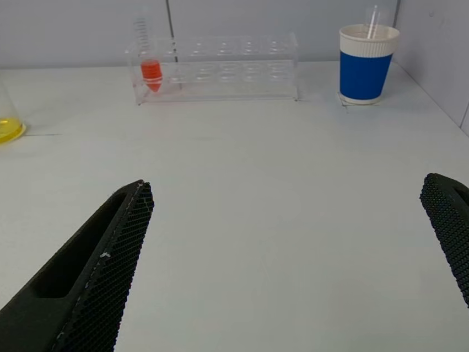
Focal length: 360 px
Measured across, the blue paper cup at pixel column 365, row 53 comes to 6 centimetres.
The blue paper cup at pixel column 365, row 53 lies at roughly 45 centimetres from the camera.
